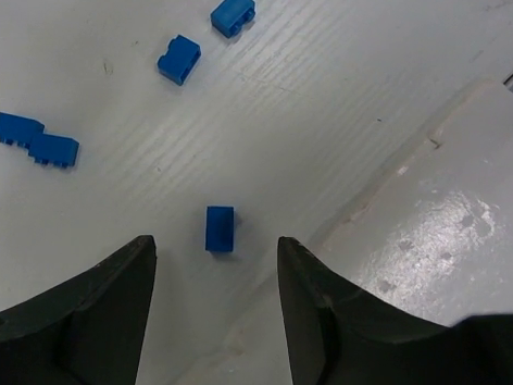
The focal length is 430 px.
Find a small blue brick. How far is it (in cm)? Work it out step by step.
Location: (184, 52)
Endpoints: (167, 76), (190, 40)
Span in pixels = √((190 - 167)² + (76 - 40)²) = 43 px
Actual span ≈ 1.7 cm
Depth = focal length · actual span / span in pixels = 430 · 1.7 / 43 = 17.0 cm
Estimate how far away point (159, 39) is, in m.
0.172
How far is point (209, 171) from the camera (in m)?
0.166
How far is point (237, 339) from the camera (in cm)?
15.6
